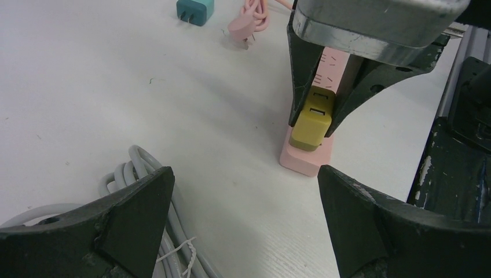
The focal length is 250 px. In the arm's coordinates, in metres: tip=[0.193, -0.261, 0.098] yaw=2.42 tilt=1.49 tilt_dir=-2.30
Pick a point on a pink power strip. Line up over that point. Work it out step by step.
Pink power strip: at (302, 161)
Spot straight below the gripper: (235, 217)
Gap right in the picture ≈ 0.060 m
Gap up in the picture ≈ 0.046 m
Picture right, in the arm's axes = (cos(yaw), sin(yaw)) = (cos(2.42), sin(2.42)) = (-0.751, 0.661)
Picture up, in the arm's axes = (-sin(yaw), cos(yaw)) = (-0.661, -0.751)
Move = gap right × picture right + gap up × picture up = 0.060 × (-0.751, 0.661) + 0.046 × (-0.661, -0.751) = (-0.075, 0.005) m
Goal = tip + move = (0.193, -0.261) + (-0.075, 0.005) = (0.118, -0.256) m
Length of the move = √((-0.075)² + 0.005²) = 0.075 m
Lined up to begin with (within 0.02 m)? 0.075 ≥ 0.02, so no
